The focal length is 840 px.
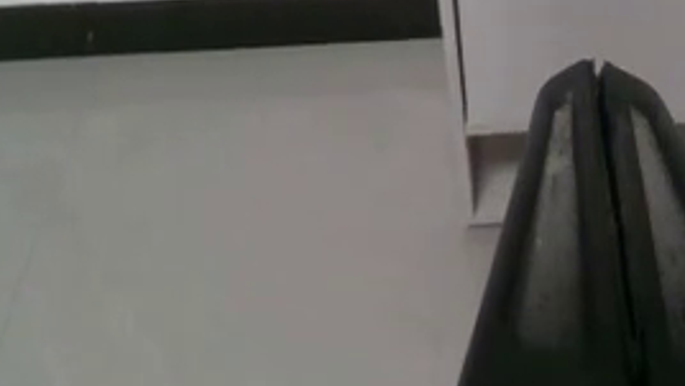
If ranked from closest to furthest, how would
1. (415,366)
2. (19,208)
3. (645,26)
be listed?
1. (645,26)
2. (415,366)
3. (19,208)

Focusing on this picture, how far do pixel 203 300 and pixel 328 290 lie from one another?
0.096 m

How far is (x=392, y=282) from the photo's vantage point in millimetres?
672

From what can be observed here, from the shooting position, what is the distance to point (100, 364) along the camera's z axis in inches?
26.61

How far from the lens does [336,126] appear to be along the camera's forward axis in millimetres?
763

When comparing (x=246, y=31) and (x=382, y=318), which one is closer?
(x=382, y=318)

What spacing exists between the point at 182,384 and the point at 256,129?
23.3 cm

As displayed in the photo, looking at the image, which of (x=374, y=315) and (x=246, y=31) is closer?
(x=374, y=315)

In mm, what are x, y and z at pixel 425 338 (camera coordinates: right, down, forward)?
(64, 109, 640)

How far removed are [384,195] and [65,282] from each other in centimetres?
25.7

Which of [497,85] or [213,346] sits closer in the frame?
[497,85]

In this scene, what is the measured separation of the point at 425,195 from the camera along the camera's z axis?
708mm

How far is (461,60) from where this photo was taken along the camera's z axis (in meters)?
0.526

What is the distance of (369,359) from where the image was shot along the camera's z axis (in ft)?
2.097

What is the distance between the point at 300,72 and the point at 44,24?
0.758ft

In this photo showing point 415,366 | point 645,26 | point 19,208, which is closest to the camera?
point 645,26

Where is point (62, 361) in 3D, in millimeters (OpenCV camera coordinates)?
(-200, 122, 683)

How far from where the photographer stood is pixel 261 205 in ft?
2.399

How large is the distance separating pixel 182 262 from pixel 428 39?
0.983ft

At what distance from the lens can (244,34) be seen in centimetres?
80.5

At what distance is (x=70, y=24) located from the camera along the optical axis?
81.7 cm

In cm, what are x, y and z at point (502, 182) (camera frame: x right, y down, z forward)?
(12.8, -0.8, 66.4)

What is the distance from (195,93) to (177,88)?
19 mm
